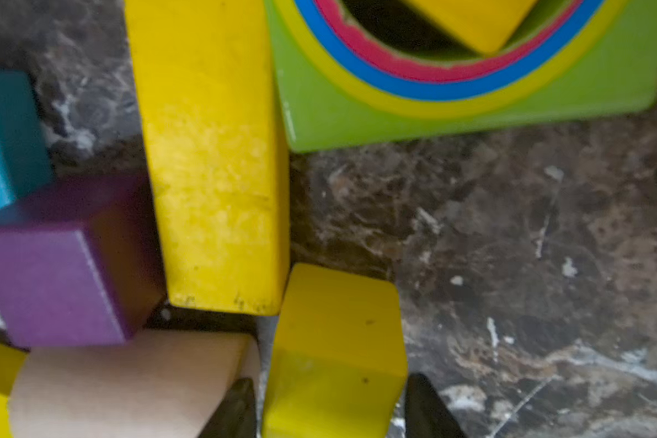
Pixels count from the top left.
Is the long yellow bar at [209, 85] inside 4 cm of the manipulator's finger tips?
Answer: nope
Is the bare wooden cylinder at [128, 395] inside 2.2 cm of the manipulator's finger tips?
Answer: nope
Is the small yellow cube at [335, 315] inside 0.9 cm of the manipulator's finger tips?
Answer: nope
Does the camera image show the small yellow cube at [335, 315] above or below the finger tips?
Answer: above
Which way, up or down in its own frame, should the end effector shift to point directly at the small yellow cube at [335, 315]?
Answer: up
